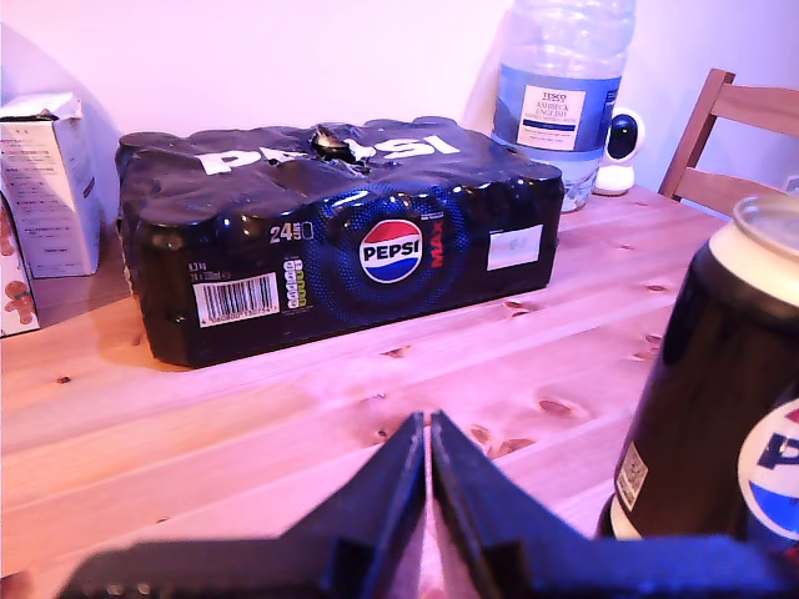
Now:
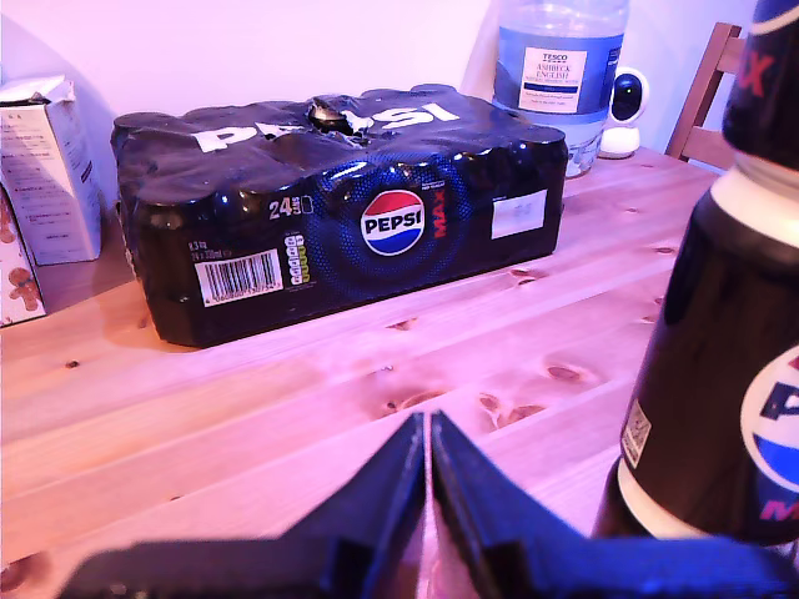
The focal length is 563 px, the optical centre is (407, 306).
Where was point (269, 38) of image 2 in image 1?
[276, 65]
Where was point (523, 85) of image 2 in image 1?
[522, 121]
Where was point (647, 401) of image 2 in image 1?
[643, 442]
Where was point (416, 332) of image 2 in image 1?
[409, 360]
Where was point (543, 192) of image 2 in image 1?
[539, 227]
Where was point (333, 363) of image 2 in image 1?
[327, 388]
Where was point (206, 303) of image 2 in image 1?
[202, 324]
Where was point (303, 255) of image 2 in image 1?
[301, 279]
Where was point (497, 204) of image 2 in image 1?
[494, 236]
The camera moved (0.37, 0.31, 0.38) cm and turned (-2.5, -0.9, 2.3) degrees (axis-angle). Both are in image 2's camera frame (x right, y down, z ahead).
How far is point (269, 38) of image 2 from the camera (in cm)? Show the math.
Same point in image 1: (276, 65)
Lens distortion: small
Corrected for the turn = (276, 65) rotated by (2.5, 0.9, -2.3) degrees = (273, 42)
Disparity in x = 273 - 269 = 4 px, too small to triangulate
Depth by eye: about 61.9 cm
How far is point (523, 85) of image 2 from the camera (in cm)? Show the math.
Same point in image 1: (522, 121)
Lens distortion: small
Corrected for the turn = (522, 121) rotated by (2.5, 0.9, -2.3) degrees = (525, 88)
Disparity in y = 88 - 85 = 3 px, too small to triangulate
Depth by eye: about 69.2 cm
